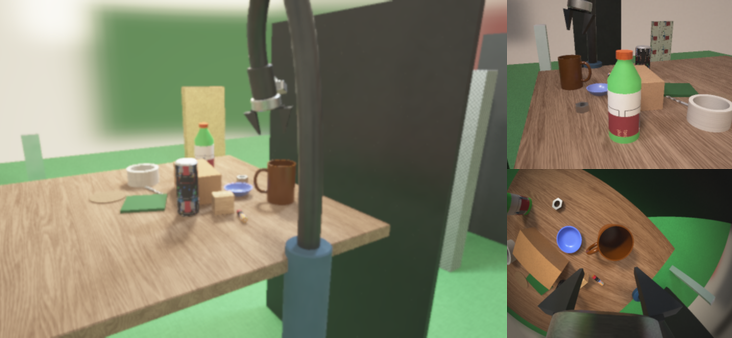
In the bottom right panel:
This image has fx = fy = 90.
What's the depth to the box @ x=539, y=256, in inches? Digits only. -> 7.0
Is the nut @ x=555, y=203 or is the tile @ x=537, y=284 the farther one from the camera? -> tile
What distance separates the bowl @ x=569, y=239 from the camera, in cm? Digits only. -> 25.2
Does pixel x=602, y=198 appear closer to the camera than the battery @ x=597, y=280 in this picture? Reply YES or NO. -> YES
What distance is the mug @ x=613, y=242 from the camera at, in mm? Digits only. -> 285
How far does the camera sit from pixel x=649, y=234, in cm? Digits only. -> 30.6
